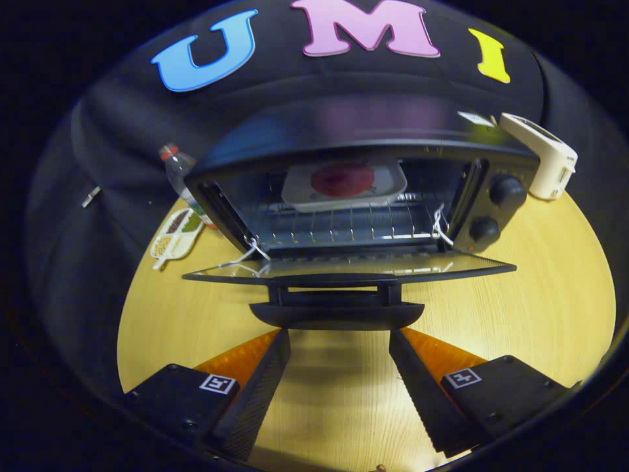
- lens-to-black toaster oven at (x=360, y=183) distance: 28 cm
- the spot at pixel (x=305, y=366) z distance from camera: 20 cm
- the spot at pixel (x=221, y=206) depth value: 20 cm
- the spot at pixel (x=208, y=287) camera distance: 29 cm
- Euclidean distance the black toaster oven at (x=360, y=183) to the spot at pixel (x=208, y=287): 28 cm
